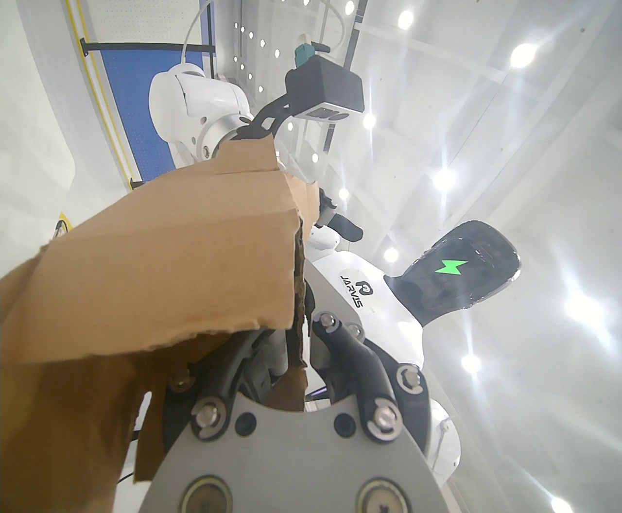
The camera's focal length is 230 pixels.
Is point (259, 335) further back in the scene than point (373, 269)? Answer yes or no.
No.
What's the depth to point (435, 185)? Answer in a sentence.
Point (435, 185) sits about 3.57m away.
the depth at point (545, 382)? Tell me briefly.
Looks like 2.42m.
